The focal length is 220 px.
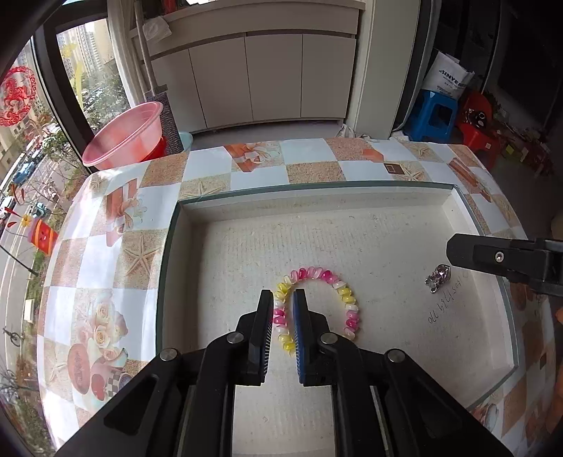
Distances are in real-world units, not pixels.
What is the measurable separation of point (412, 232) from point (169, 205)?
0.26 metres

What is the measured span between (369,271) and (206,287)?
0.441ft

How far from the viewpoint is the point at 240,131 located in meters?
1.23

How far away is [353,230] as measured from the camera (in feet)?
0.63

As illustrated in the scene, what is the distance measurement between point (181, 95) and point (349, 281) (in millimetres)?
1297

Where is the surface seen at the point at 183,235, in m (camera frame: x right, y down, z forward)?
(-0.087, -0.004, 0.175)

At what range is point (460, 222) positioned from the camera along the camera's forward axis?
7.20 inches

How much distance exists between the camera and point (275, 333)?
0.15m

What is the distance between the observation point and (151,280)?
17.2cm

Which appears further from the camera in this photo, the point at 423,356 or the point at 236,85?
the point at 236,85

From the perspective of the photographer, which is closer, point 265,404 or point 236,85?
point 265,404

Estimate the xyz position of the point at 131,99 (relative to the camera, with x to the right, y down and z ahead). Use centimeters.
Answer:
(-86.0, -79.9, 80.2)

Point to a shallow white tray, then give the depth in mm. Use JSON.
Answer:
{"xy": [317, 204], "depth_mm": 195}

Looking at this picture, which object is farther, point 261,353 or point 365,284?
point 365,284

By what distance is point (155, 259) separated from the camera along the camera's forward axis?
18.3cm

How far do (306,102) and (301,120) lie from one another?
13.8 centimetres

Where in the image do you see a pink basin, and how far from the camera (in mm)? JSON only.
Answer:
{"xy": [123, 135], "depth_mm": 709}

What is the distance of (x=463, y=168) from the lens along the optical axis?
25.4cm

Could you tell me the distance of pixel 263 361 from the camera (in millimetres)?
68
